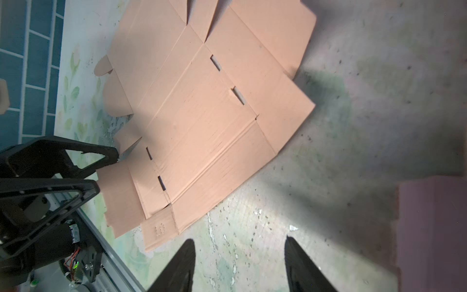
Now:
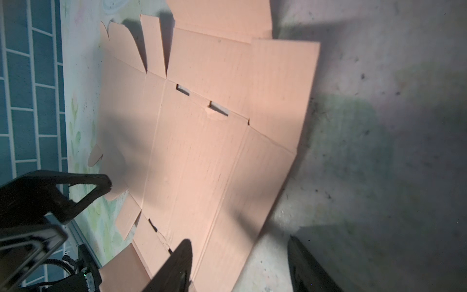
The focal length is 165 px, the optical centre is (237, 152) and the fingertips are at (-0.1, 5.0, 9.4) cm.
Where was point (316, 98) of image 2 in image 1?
[310, 73]
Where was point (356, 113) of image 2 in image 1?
[333, 85]
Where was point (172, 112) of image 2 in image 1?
[199, 74]
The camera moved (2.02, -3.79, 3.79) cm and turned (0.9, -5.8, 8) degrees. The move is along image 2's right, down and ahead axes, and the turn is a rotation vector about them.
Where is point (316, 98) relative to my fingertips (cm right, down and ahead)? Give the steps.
Same point in image 1: (310, 73)
Lens distortion: small
Corrected for the turn = (310, 73) rotated by (-0.9, 5.8, -8) degrees = (318, 62)
Parallax in y = 62 - 98 = -36 px
Pixels from centre = 62 - 152 = -90 px
Depth = (focal length * move down - pixels from centre * move ahead) / parallax = (165 * (-3.79) - (-90) * 3.79) / (-36) = (-625.35 - (-341.1)) / (-36) = -284.25 / (-36) = 7.9 cm
Right of the camera ~ 3.8 cm
Down from the camera ~ -2.4 cm
From the fingertips = (right, down, depth) - fingertips = (3.8, -2.4, 7.9) - (-0.1, 5.0, 9.4) = (3.9, -7.4, -1.5) cm
If I closed now, would that point be between the fingertips? no
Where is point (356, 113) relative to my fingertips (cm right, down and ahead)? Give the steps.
Same point in image 1: (333, 85)
Lens distortion: small, but non-square pixels can throw off triangulation
Estimated depth ~ 7.6 cm
Right of the camera = (x - centre x) * depth / focal length = (356 - 237) * 7.6 / 165 = 5.5 cm
Down from the camera = (y - centre y) * depth / focal length = (113 - 152) * 7.6 / 165 = -1.8 cm
From the fingertips = (right, down, depth) - fingertips = (5.5, -1.8, 7.6) - (-0.1, 5.0, 9.4) = (5.6, -6.8, -1.8) cm
If I closed now, would that point be between the fingertips? no
